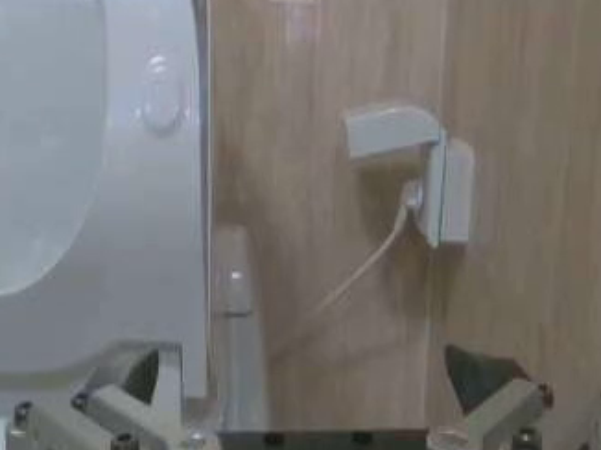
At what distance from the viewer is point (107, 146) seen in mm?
489

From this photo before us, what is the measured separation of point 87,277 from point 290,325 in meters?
0.44

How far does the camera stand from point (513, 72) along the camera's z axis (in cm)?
62.2

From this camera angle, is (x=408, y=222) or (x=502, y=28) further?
(x=408, y=222)

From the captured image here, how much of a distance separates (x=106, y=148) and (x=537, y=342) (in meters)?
0.41

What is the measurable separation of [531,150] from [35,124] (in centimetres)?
47.5

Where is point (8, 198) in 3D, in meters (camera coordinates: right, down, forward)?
(-0.279, -0.020, 0.562)

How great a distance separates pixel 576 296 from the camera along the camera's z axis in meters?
0.49

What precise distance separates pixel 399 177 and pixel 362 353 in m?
0.20

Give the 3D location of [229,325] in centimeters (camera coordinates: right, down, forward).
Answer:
(-8.2, 8.5, 69.5)

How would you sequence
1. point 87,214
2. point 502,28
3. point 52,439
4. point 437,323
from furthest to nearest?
point 437,323, point 502,28, point 87,214, point 52,439

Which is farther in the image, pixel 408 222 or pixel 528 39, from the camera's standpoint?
pixel 408 222

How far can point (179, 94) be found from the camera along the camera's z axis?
49.3cm

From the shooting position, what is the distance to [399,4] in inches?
33.25

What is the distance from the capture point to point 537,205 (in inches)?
22.39

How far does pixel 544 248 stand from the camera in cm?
55.2

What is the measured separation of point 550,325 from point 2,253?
0.51 meters

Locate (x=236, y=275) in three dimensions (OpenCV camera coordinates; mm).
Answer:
(-74, 43, 698)

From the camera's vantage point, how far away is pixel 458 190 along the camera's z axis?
74.4 centimetres

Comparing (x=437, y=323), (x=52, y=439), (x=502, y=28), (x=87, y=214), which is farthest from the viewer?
(x=437, y=323)

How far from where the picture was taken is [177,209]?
49.0 cm

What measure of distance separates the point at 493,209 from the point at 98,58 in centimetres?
43.7
